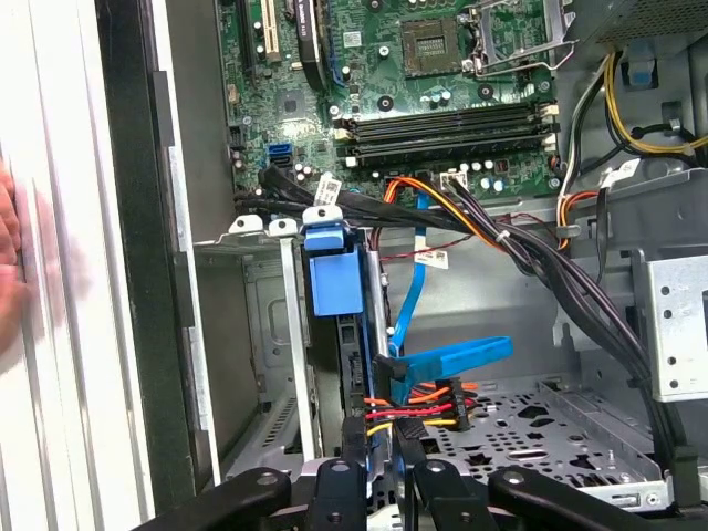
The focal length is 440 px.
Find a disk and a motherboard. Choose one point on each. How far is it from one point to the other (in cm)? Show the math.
Disk: at (333, 281), depth ≈ 19.2 cm
Motherboard: at (443, 68), depth ≈ 32.5 cm
Difference across the image ≈ 17.3 cm
Depth difference = 32.5 - 19.2 = 13.3 cm
Straight-line distance = √(difference across the image² + depth difference²) = √(17.3² + 13.3²) = 21.8 cm
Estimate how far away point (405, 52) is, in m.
0.326
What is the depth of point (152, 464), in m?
0.180
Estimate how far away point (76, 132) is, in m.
0.358
